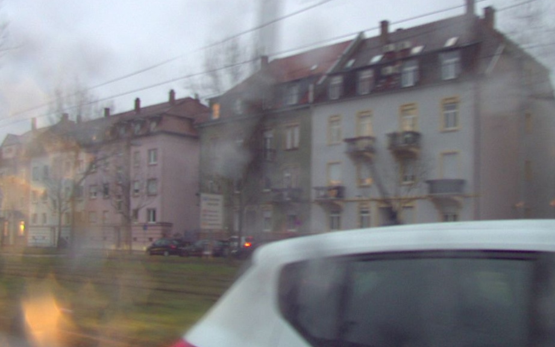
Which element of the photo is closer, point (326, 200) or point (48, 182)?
point (326, 200)

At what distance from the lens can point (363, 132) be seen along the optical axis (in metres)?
45.9

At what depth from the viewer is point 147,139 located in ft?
214

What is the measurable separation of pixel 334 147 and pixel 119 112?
60.4ft

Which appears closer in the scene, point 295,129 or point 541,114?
point 541,114

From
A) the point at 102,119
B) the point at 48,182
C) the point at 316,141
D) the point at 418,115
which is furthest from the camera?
the point at 48,182

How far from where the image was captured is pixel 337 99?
4800cm

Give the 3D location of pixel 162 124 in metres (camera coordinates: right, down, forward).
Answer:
(-11.93, -4.89, 63.66)

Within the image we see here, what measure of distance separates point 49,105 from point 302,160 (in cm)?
2178

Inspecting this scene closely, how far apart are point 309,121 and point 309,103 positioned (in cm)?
141

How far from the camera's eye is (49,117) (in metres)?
32.7

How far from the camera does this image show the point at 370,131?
4519 centimetres

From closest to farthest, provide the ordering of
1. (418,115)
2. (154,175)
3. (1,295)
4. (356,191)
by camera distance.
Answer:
(1,295), (418,115), (356,191), (154,175)

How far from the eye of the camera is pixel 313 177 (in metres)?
48.5

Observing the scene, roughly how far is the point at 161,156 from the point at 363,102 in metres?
25.6

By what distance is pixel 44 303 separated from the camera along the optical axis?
1059 centimetres

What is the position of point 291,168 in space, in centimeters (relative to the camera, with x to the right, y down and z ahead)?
(127, -39, 5047)

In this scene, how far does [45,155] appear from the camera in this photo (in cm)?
7973

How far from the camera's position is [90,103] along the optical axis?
3302 cm

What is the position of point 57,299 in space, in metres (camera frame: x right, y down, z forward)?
(-4.26, 2.38, 11.72)

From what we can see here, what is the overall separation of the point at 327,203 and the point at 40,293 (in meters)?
35.2

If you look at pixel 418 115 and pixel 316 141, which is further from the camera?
pixel 316 141

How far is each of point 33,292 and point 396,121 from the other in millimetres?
33821
